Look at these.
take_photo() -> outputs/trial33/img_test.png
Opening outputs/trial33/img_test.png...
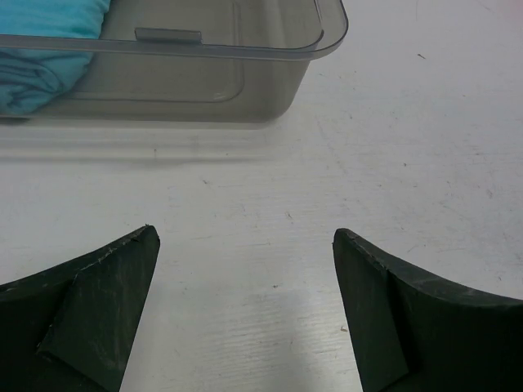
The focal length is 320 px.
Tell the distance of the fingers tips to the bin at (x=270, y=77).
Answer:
168 millimetres, roughly.
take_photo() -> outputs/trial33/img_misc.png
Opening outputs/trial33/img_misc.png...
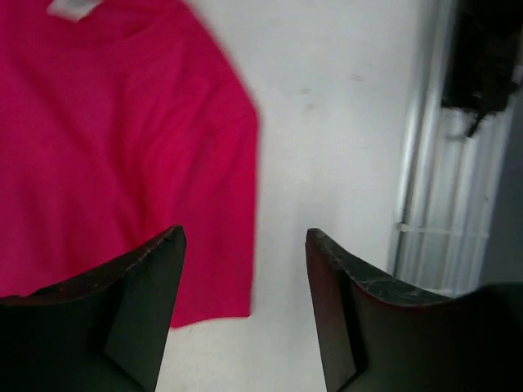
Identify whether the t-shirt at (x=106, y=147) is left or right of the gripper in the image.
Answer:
The answer is left.
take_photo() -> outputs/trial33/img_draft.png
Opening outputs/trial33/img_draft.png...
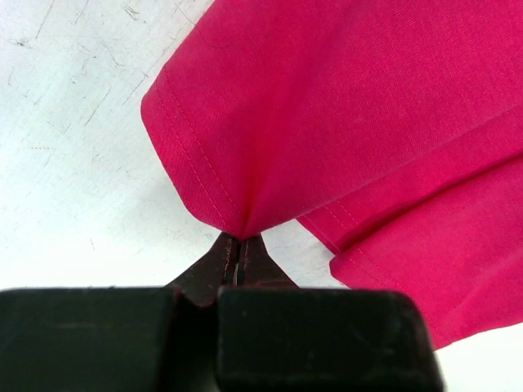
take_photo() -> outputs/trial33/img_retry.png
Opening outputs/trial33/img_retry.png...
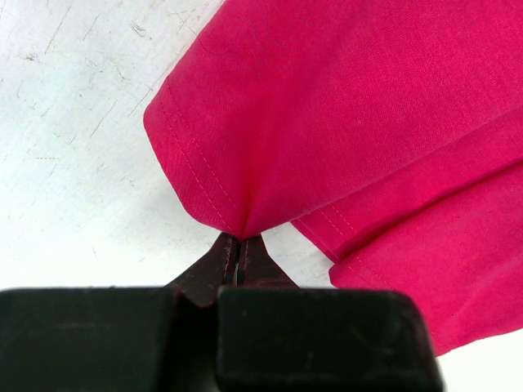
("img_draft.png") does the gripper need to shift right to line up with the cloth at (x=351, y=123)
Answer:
Yes.
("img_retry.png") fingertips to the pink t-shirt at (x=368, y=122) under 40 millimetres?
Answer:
No.
